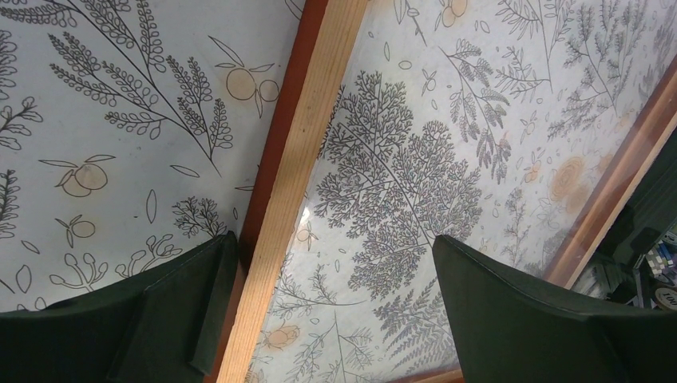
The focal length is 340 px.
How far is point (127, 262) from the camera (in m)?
0.134
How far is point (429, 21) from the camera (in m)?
0.153
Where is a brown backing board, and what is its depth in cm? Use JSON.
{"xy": [332, 16], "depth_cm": 11.9}
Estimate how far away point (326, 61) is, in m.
0.123
